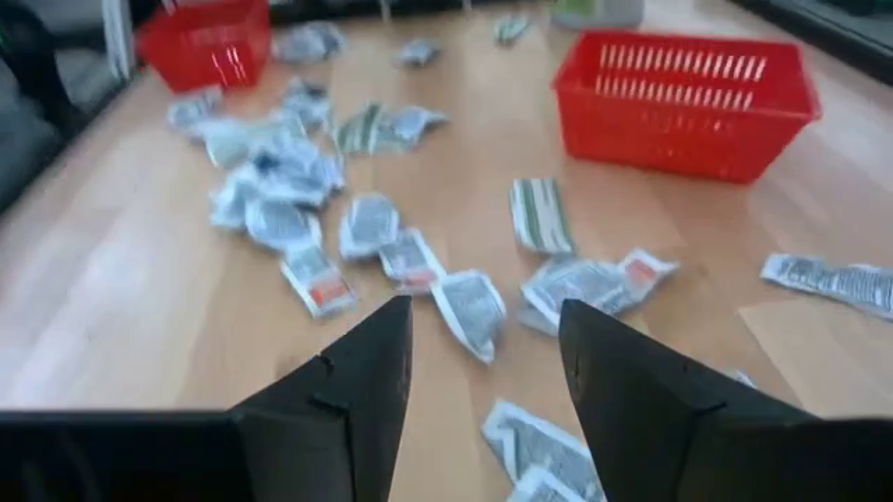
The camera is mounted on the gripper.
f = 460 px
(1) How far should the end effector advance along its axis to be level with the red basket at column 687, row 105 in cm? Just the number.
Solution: 19.2
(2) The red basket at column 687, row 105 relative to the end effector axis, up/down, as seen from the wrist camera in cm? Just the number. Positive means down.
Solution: -4.4
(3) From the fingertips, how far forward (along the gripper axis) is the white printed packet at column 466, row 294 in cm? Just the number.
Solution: 12.3
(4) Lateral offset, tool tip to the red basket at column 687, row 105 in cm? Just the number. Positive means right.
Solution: 13.5
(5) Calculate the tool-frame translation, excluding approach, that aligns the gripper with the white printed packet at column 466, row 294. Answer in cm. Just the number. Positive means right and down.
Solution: -0.1, 5.0
